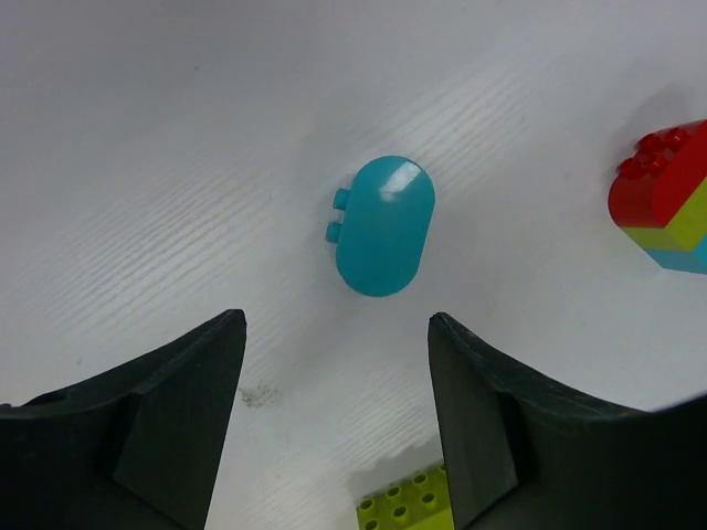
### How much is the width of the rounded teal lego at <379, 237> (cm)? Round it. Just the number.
4

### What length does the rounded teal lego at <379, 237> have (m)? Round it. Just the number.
0.06

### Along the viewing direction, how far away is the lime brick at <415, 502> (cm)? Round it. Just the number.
22

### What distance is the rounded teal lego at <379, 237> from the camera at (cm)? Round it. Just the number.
19

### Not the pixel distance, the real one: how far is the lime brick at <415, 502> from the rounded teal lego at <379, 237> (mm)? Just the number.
138

